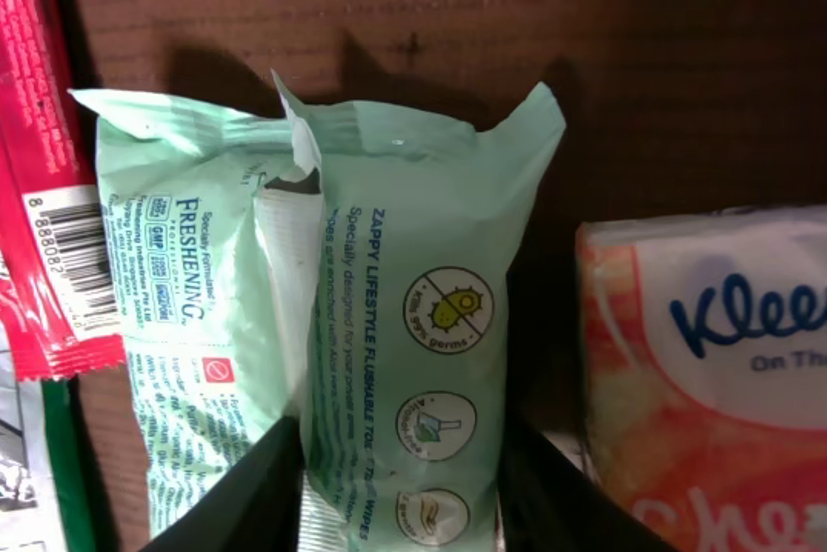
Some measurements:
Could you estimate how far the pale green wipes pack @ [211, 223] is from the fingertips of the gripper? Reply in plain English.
The gap is 0.053 metres.
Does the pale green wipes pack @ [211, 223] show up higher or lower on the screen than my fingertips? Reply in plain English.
The pale green wipes pack @ [211, 223] is higher in the camera image.
